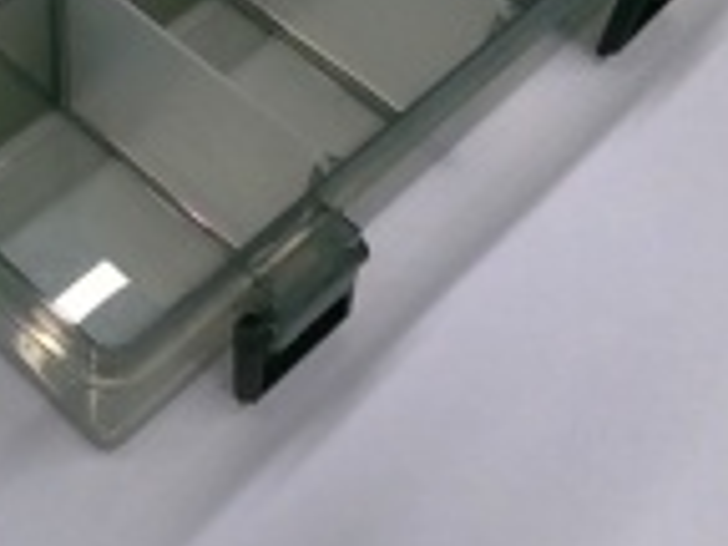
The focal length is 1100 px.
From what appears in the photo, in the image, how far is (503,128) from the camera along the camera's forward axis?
0.24m

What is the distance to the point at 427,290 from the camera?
8.51 inches

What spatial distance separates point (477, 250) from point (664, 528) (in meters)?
0.06

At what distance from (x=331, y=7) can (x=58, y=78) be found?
0.06m

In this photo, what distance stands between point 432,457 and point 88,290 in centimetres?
6.9

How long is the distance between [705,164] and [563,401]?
68 millimetres

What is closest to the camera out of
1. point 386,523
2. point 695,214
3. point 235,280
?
point 235,280

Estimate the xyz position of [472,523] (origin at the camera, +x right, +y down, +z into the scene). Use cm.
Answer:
(1.8, 4.3, 19.4)

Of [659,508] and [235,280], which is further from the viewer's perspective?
[659,508]

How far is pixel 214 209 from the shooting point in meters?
0.20

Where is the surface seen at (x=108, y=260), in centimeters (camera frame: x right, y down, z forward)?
(-4.9, -0.2, 20.4)

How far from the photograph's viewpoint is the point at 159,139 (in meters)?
0.20

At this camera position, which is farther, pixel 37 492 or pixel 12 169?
pixel 12 169

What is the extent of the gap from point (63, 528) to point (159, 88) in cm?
7.7

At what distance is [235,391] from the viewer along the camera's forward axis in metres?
0.19

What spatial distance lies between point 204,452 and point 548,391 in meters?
0.07

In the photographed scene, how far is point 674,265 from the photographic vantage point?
0.23 meters

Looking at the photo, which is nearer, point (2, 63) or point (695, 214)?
point (2, 63)

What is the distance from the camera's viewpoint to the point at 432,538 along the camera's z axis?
0.625 ft

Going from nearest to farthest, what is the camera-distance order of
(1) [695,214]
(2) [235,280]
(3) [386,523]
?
(2) [235,280] < (3) [386,523] < (1) [695,214]

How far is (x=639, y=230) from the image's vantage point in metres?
0.23

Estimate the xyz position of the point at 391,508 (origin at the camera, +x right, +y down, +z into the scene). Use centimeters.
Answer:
(0.4, 4.0, 19.2)

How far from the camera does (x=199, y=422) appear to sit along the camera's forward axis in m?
0.19
